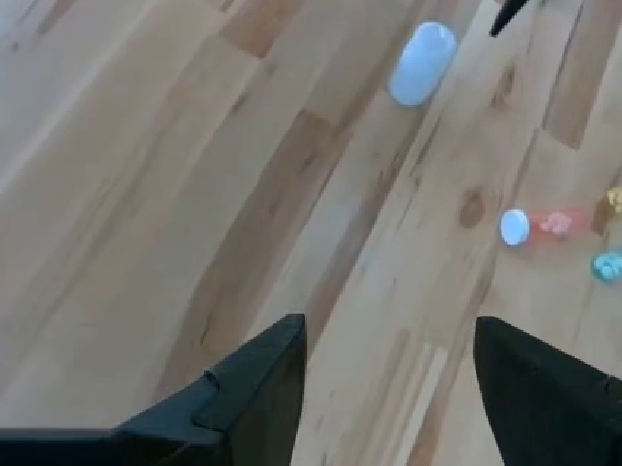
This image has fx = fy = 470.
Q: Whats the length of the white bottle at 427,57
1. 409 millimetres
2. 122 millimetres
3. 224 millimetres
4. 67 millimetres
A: 4
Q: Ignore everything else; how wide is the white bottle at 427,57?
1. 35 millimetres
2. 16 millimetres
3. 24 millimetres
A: 1
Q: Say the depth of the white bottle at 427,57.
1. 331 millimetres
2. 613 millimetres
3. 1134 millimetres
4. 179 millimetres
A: 1
